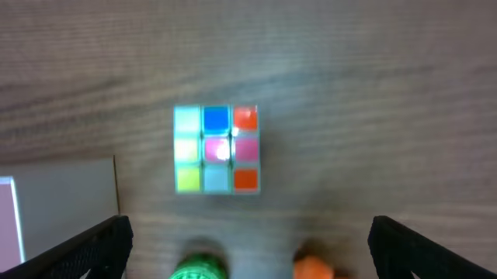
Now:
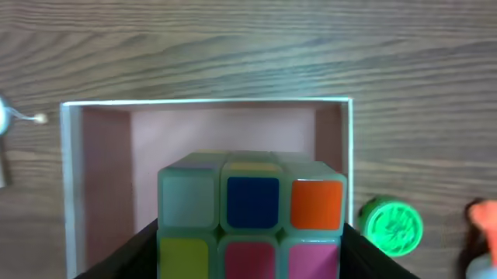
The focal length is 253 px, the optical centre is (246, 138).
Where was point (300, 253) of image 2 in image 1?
moved
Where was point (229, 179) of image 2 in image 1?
moved
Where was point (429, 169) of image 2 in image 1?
[250, 223]
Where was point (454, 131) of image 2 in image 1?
[275, 178]
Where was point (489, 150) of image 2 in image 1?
[317, 198]
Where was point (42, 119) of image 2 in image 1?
out of view
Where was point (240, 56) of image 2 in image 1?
[30, 105]
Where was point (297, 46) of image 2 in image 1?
[89, 90]
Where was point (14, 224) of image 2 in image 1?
out of view
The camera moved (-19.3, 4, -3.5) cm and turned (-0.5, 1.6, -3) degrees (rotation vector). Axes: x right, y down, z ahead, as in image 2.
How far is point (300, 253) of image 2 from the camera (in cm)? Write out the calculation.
Same point in image 1: it moved, so can't triangulate
Estimated depth ≈ 7.3 cm
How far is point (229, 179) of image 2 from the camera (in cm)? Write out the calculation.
Same point in image 1: it moved, so can't triangulate
Estimated depth ≈ 7.1 cm
